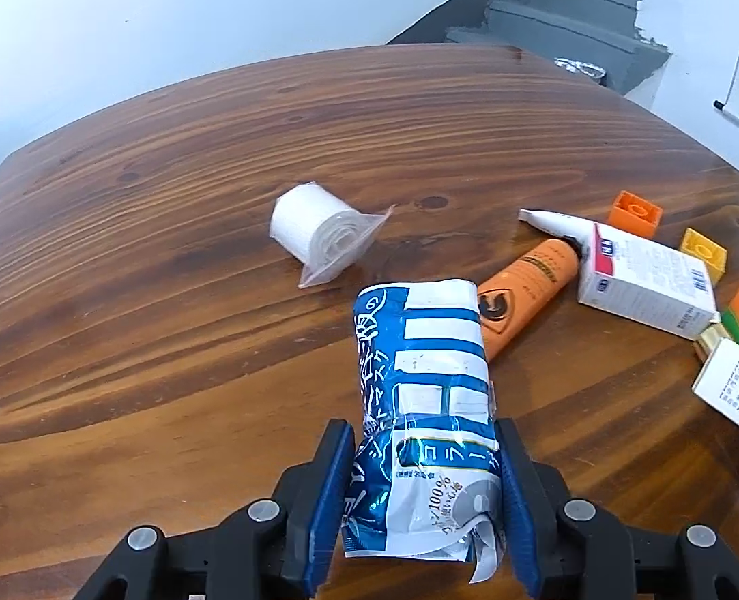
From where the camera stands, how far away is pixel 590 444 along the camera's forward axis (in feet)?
0.485

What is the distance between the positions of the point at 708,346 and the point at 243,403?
0.737 feet

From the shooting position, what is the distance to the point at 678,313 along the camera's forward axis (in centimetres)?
17.2

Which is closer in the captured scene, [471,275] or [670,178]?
[471,275]

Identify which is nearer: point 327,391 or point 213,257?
point 327,391

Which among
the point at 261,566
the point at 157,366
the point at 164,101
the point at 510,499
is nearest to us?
the point at 261,566

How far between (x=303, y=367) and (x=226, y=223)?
0.132m

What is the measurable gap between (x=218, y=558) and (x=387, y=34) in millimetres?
2004

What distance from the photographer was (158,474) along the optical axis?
148 millimetres

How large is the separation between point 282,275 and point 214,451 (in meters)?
0.104

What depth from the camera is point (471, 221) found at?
0.841ft

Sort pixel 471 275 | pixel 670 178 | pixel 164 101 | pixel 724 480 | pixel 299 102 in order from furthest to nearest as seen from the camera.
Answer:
pixel 164 101, pixel 299 102, pixel 670 178, pixel 471 275, pixel 724 480

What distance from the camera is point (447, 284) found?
13.0 centimetres

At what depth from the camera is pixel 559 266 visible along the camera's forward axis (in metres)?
0.192

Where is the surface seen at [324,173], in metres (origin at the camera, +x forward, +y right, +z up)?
(0.304, -0.035, 0.094)

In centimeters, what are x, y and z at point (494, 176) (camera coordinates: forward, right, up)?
(29.7, 9.2, 9.5)

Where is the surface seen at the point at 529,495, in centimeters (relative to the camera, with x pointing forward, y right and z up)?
(7.9, 3.4, -4.2)

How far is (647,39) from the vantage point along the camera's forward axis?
1.091 m

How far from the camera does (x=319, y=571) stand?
0.234 feet

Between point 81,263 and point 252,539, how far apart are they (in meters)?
0.269

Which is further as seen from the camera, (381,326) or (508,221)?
(508,221)

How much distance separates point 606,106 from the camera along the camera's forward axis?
1.479ft

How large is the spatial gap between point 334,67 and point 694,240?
0.509 m
